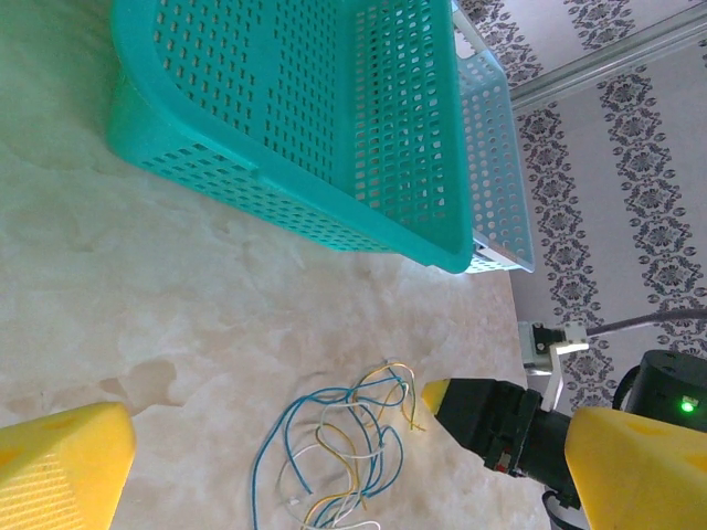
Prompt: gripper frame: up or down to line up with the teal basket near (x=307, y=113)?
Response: up

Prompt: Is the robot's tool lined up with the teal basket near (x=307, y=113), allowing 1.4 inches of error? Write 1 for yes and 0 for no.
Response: 0

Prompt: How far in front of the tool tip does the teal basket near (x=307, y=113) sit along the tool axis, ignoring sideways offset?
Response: 320 millimetres

